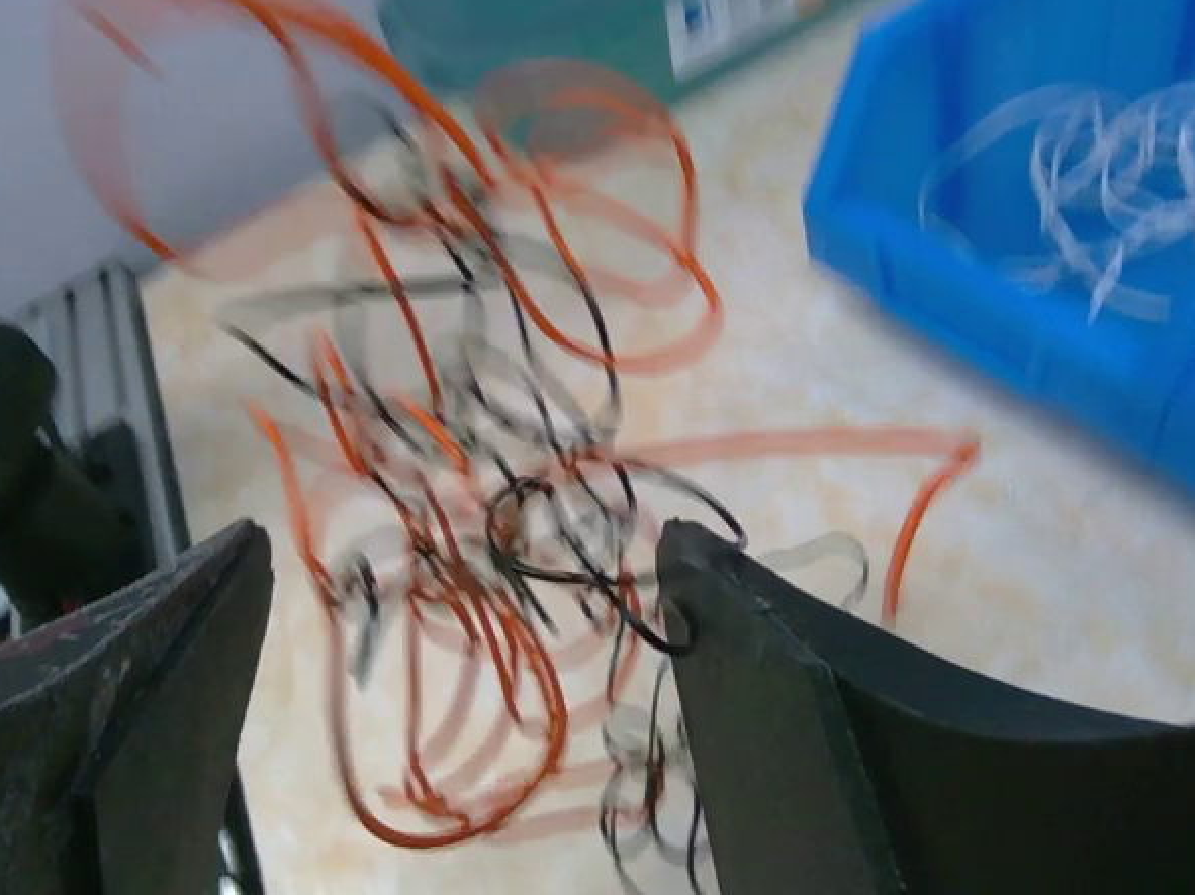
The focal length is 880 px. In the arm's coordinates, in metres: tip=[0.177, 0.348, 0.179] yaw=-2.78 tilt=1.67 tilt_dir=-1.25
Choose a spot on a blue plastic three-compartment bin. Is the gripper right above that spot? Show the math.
Blue plastic three-compartment bin: pixel (1119, 7)
Going straight down, the gripper lands at: (664, 870)
Error right in the image ≈ 0.244 m
Error up in the image ≈ 0.275 m
Image right, in the arm's axes = (cos(yaw), sin(yaw)) = (cos(-2.78), sin(-2.78)) = (-0.935, -0.354)
Image up, in the arm's axes = (-sin(yaw), cos(yaw)) = (0.354, -0.935)
Move = error right * image right + error up * image up = 0.244 * (-0.935, -0.354) + 0.275 * (0.354, -0.935) = (-0.131, -0.344) m
Goal = tip + move = (0.177, 0.348) + (-0.131, -0.344) = (0.046, 0.004) m
Distance to move = sqrt((-0.131)^2 + (-0.344)^2) = 0.368 m
Lined up (within 0.02 m)? 0.368 >= 0.02, so no
